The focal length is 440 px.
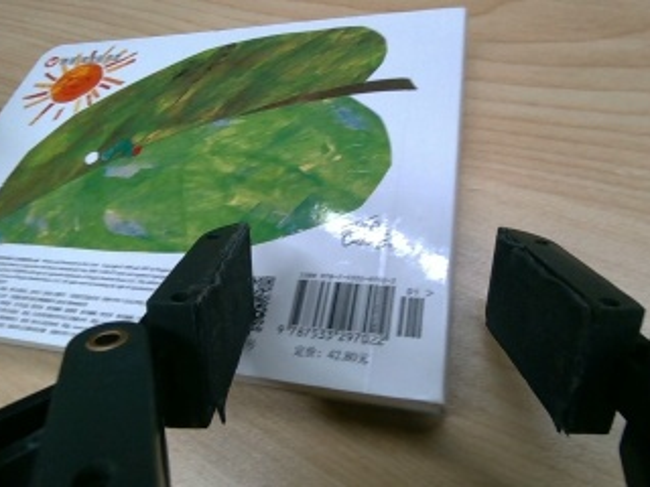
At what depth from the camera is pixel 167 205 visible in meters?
0.129

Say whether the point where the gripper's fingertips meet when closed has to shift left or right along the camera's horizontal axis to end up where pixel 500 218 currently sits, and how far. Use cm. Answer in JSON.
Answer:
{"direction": "right", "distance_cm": 3.8}

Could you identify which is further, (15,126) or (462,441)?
(15,126)

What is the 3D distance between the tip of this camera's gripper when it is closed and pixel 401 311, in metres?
0.023

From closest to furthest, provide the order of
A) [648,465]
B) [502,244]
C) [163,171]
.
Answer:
[648,465], [502,244], [163,171]

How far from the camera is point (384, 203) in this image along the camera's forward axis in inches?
4.22

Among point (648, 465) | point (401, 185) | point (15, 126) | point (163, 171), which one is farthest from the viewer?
point (15, 126)

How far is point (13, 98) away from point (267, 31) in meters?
0.114

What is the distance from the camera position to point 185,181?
133 mm

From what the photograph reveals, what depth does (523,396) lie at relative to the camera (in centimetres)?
9.9

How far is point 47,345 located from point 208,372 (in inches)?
2.45

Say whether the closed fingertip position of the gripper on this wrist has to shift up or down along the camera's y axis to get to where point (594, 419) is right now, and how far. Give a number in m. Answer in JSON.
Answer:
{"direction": "down", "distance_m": 0.021}

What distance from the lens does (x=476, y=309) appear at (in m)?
0.110

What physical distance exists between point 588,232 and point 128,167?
140 millimetres

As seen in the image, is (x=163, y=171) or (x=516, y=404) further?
(x=163, y=171)

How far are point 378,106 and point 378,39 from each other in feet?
0.134

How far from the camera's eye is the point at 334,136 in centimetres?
13.0

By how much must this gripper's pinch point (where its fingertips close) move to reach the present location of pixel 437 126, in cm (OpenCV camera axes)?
(2.2, -4.1, 1.8)

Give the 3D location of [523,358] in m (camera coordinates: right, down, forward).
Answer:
(0.036, 0.021, 0.080)

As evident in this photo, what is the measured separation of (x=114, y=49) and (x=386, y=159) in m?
0.147

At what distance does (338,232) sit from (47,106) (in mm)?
149

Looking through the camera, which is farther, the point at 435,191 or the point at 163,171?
the point at 163,171

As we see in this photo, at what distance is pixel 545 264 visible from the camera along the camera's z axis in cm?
7.5

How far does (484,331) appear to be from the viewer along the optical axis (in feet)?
0.354

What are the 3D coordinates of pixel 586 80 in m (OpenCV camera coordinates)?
(0.085, -0.053, 0.141)

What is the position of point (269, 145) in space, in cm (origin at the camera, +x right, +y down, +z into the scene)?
(-1.7, -3.0, 13.5)

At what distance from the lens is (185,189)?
5.16 inches
